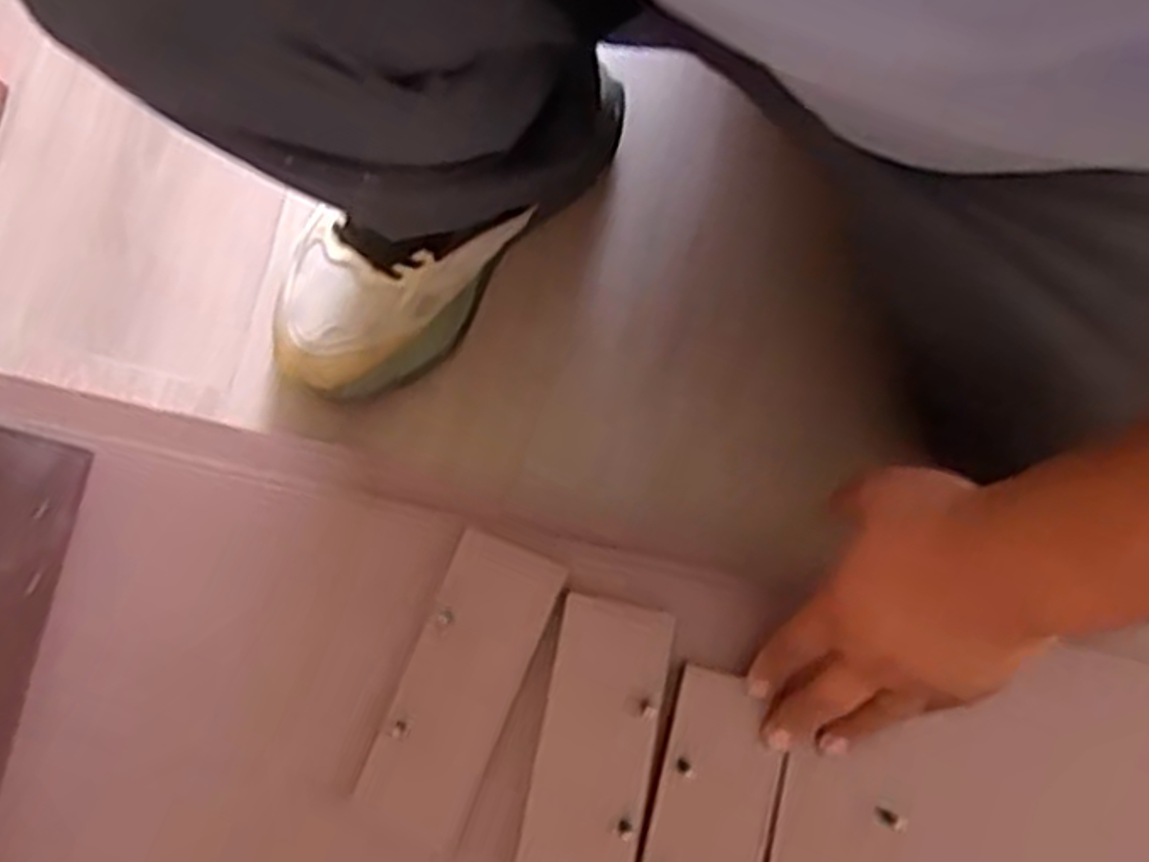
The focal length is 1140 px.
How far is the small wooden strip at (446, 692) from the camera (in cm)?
61.1
